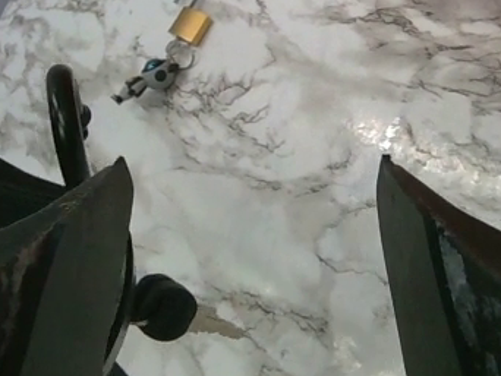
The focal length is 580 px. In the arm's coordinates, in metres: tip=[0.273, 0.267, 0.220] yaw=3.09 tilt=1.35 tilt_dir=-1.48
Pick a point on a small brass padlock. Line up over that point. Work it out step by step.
Small brass padlock: pixel (192, 22)
Where the gripper would land: (467, 276)
Offset right in the image ≈ -0.186 m
Offset up in the image ≈ 0.215 m
Image right, in the arm's axes = (cos(yaw), sin(yaw)) = (cos(3.09), sin(3.09)) = (-0.999, 0.052)
Image up, in the arm's axes = (-sin(yaw), cos(yaw)) = (-0.052, -0.999)
Move = offset right * image right + offset up * image up = -0.186 * (-0.999, 0.052) + 0.215 * (-0.052, -0.999) = (0.175, -0.224) m
Target = tip + move = (0.273, 0.267) + (0.175, -0.224) = (0.448, 0.043) m
Distance to move = sqrt(0.175^2 + (-0.224)^2) = 0.284 m
Lined up already (within 0.02 m)? 0.284 >= 0.02, so no
